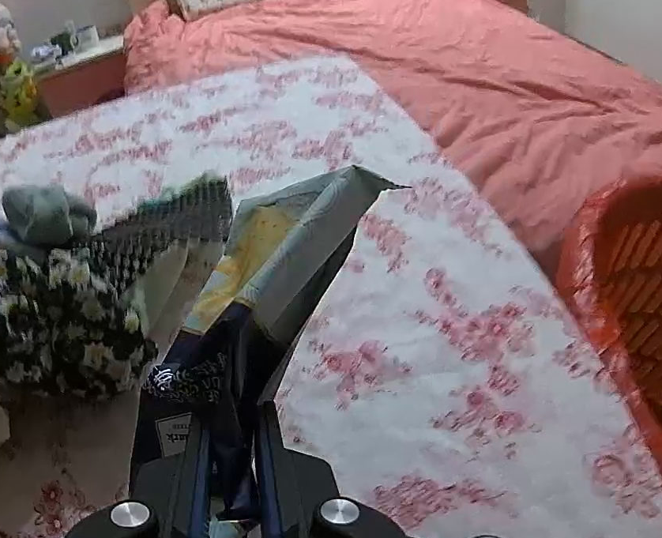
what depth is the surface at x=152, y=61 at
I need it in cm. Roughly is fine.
about 136cm
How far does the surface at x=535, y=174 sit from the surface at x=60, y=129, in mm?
about 659mm
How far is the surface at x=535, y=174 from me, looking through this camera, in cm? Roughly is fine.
about 72cm
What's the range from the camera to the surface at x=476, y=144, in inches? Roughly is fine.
about 31in
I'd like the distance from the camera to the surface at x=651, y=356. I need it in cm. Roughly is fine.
about 37cm
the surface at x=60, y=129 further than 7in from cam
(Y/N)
Y
